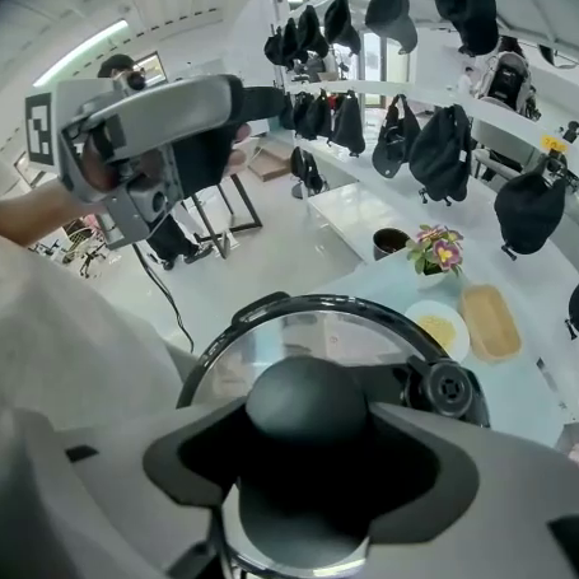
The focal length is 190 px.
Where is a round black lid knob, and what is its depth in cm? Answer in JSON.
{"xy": [302, 393], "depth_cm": 9.1}
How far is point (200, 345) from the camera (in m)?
1.186
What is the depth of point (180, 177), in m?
0.136
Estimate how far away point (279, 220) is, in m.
1.708
